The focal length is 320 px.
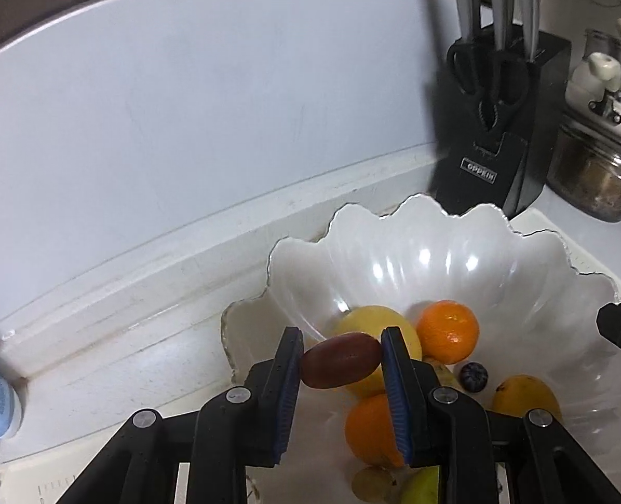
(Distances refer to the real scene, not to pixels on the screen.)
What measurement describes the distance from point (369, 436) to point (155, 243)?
0.690 ft

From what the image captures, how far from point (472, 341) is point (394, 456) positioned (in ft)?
0.32

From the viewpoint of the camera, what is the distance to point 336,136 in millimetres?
280

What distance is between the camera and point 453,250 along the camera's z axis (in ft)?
0.79

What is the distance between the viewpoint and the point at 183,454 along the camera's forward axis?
6.9cm

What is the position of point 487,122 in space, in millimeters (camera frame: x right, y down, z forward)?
(167, -126, 254)

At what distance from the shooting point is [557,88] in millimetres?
211

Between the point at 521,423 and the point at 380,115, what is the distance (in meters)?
0.29

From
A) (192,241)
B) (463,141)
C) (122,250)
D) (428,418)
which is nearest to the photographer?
(428,418)

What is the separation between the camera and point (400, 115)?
11.96 inches

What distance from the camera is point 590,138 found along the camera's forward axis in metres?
0.30

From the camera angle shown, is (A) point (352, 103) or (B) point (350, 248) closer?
(B) point (350, 248)

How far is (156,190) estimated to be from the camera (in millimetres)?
217

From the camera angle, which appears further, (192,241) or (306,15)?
(192,241)

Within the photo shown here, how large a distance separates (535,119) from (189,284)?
340mm

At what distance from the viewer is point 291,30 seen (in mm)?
195

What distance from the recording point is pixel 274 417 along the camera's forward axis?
0.07 metres

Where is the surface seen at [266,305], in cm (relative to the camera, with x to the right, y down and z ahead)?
(-2.8, 3.2, 19.4)

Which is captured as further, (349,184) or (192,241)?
(349,184)

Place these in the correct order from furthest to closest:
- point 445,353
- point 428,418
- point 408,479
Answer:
1. point 445,353
2. point 408,479
3. point 428,418

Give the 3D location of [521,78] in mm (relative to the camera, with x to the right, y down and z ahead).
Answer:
(166, -144, 189)

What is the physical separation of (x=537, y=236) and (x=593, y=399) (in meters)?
0.14

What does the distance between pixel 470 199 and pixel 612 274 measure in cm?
21.6
